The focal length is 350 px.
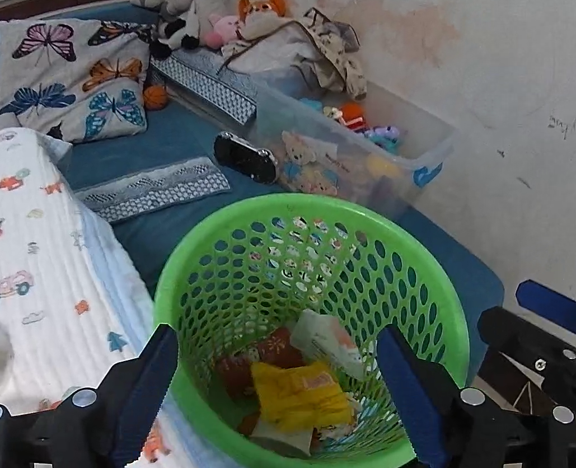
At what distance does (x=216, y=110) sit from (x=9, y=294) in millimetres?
850

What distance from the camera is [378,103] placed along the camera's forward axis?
85.1cm

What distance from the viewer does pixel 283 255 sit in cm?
39.3

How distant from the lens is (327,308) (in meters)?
0.44

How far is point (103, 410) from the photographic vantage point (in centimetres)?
6.6

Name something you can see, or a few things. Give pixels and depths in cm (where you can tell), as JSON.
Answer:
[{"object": "butterfly pillow", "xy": [64, 84], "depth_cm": 82.0}, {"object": "green perforated basket", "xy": [444, 297], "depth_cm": 30.4}, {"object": "yellow snack wrapper", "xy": [301, 392], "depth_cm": 31.2}, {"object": "black handheld console", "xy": [246, 157], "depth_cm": 83.1}, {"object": "white packet", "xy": [327, 342], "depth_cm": 36.2}, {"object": "clear toy bin", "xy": [366, 157]}]

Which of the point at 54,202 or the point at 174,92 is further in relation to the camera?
the point at 174,92

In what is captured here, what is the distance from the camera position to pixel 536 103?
22.67 inches

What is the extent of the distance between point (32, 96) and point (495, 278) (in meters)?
1.41

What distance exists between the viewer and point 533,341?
115 mm

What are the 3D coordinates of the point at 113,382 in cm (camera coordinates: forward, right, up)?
(7.6, -4.5, -3.9)

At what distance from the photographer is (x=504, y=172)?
27.67 inches

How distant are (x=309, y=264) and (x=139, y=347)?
0.765ft

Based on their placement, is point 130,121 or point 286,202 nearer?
point 286,202

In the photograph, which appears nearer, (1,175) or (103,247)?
(103,247)

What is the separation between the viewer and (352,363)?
14.47 inches

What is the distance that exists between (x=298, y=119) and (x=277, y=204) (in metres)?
0.42

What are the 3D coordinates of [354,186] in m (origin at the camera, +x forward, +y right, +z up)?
(0.694, 0.136, 0.097)
